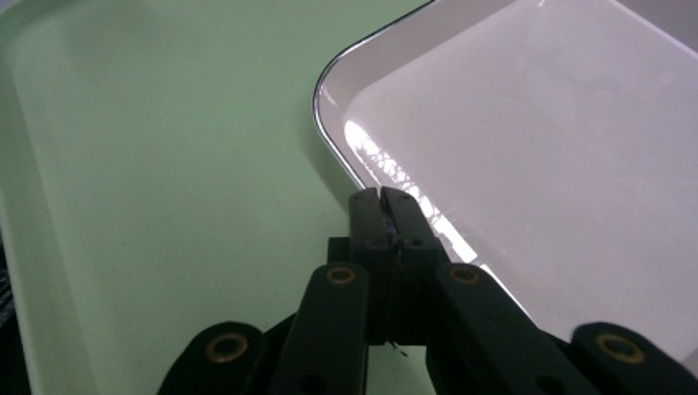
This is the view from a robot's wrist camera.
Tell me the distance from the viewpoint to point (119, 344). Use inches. 4.8 in from the camera.
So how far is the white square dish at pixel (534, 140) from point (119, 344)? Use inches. About 6.5 in, straight-line.
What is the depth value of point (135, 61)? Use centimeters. 17.4 cm, roughly.
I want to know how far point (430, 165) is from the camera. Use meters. Approximately 0.135 m.
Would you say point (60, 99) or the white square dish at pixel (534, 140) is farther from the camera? Point (60, 99), it's more distant.
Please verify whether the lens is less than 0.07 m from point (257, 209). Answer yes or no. no
